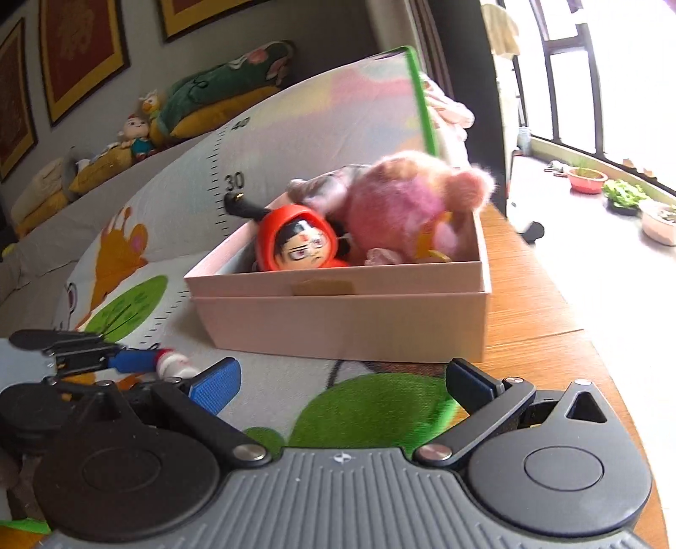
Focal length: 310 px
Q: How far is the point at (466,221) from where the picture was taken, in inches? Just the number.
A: 7.3
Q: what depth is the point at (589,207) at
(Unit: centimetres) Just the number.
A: 148.7
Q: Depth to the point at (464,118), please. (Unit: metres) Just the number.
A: 0.441
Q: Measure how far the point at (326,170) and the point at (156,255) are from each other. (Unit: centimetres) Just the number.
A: 33.7
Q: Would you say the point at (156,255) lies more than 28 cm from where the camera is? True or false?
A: true
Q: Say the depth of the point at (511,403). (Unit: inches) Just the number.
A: 2.9
